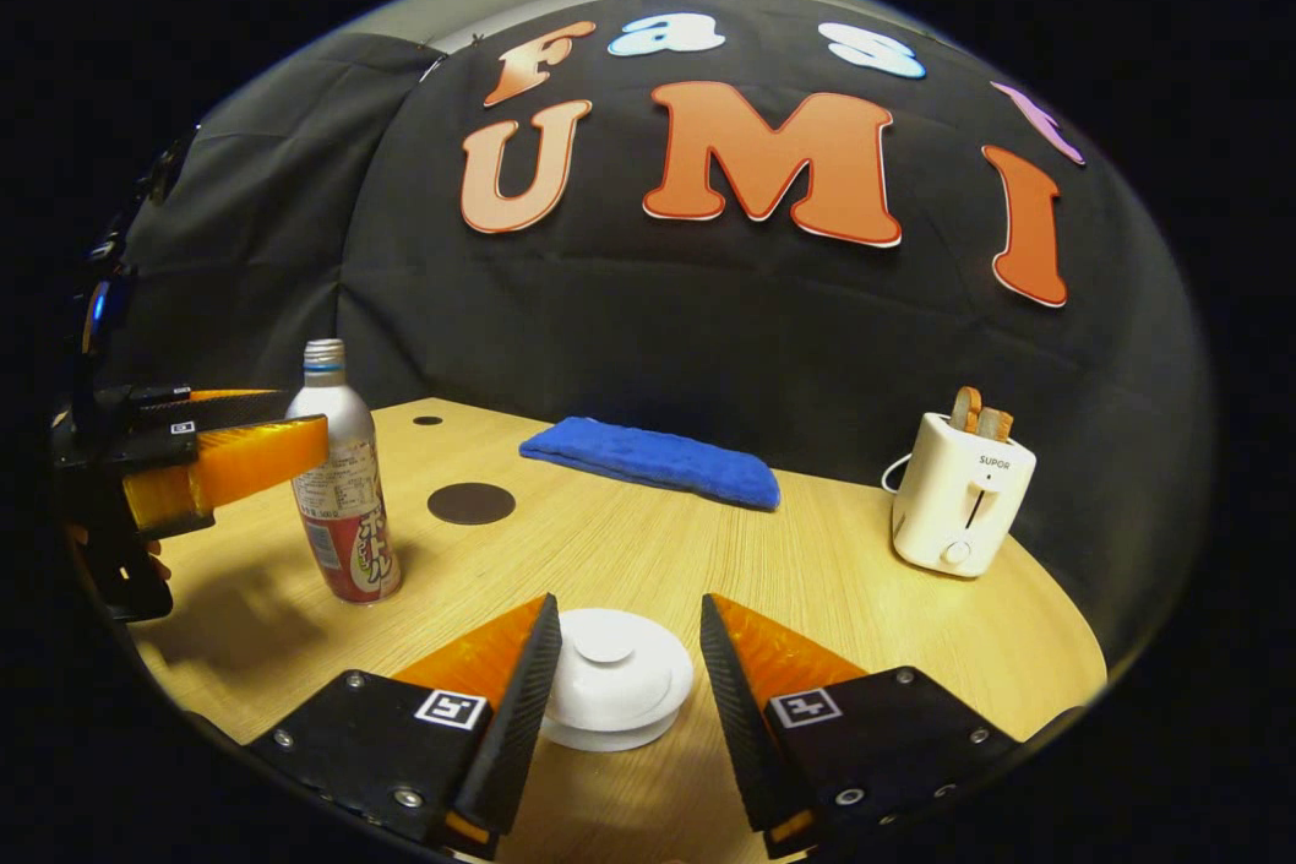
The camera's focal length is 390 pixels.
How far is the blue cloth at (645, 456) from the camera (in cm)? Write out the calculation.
Real size ≈ 36.2 cm
Opposite edges: (538, 434), (777, 485)
Size in the image = √((777 − 538)² + (485 − 434)²) = 244 px
Depth = focal length × real size / size in the image = 390 × 36.2 / 244 = 57.9 cm
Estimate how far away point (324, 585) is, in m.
0.230
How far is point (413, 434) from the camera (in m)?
0.612
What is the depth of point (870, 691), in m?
0.060
